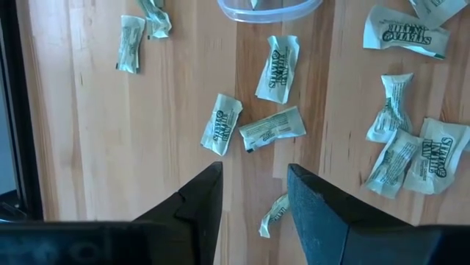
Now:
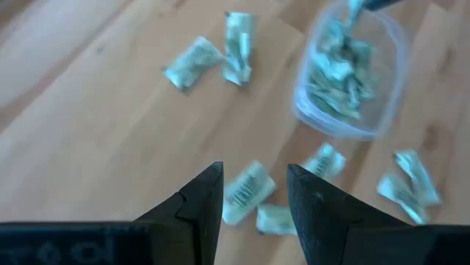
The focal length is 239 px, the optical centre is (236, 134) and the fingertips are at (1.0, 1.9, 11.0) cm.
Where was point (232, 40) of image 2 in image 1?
out of view
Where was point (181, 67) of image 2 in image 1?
[124, 56]
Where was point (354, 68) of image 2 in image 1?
out of view
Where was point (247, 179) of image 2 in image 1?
[217, 114]
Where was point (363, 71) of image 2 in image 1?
out of view
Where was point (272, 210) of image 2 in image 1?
[249, 128]
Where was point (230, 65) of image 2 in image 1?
[153, 21]
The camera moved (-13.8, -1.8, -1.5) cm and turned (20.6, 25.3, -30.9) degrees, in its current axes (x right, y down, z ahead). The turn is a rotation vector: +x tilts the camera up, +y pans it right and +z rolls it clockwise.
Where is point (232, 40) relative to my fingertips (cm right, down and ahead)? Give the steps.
Same point in image 1: out of view, so can't triangulate
Depth by eye ≈ 26.5 cm
Right of the camera = (x - centre x) · depth / focal length = (232 - 236) · 26.5 / 239 = -0.4 cm
Down from the camera = (y - centre y) · depth / focal length = (40 - 134) · 26.5 / 239 = -10.4 cm
Offset = (right, down, depth) - fingertips = (-0.4, -10.4, 26.5) - (1.0, 1.9, 11.0) = (-1.4, -12.3, 15.5) cm
Between the fingers? no
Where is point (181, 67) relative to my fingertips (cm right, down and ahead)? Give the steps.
Same point in image 1: (124, 56)
Lens distortion: small
Without the rotation = (124, 56) rotated by (-20.6, -25.3, 30.9) degrees = (33, 45)
Parallax in x = 33 - 181 = -148 px
Pixels from centre = 33 - 236 = -203 px
Depth = (focal length · move right - pixels from centre · move ahead) / parallax = (239 · (-13.8) - (-203) · (-1.5)) / (-148) = (-3298.2 - 304.5) / (-148) = -3602.7 / (-148) = 24.3 cm
Right of the camera = (x - centre x) · depth / focal length = (181 - 236) · 24.3 / 239 = -5.6 cm
Down from the camera = (y - centre y) · depth / focal length = (67 - 134) · 24.3 / 239 = -6.8 cm
Offset = (right, down, depth) - fingertips = (-5.6, -6.8, 24.3) - (1.0, 1.9, 11.0) = (-6.6, -8.7, 13.3) cm
Between the fingers? no
